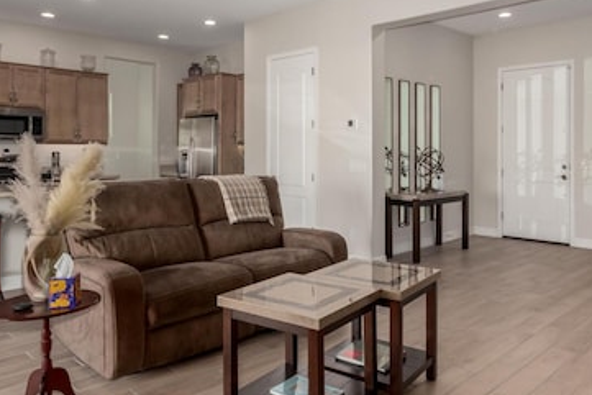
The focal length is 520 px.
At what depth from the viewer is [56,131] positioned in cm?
690

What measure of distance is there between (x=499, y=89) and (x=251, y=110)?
3.57m

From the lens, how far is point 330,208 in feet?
18.9

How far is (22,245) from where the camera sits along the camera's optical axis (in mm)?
4608

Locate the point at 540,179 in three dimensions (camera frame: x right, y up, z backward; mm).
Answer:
(3251, 253, -6949)

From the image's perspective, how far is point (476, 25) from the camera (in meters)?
6.83

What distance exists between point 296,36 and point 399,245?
2.76 metres

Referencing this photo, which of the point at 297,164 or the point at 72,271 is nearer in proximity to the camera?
the point at 72,271

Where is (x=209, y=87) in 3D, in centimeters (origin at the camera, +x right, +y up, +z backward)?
(-127, 162, -755)

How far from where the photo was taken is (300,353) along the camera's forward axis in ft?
10.6

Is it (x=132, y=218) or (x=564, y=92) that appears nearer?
(x=132, y=218)

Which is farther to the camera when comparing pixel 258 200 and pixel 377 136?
pixel 377 136

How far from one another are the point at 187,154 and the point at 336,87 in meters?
3.10

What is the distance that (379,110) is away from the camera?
5.33 m

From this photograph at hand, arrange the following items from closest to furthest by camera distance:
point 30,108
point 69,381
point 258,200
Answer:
point 69,381, point 258,200, point 30,108

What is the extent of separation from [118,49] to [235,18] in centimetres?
229

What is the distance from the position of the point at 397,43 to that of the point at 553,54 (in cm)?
217

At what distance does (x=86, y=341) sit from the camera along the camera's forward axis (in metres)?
3.02

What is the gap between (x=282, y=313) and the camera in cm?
217

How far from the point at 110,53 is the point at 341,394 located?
261 inches

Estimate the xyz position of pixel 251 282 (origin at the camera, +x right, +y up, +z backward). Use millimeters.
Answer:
(-282, -534, -3390)

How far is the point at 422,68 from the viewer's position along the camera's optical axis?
21.8 feet

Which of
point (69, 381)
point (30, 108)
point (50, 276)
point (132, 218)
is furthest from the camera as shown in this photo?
point (30, 108)
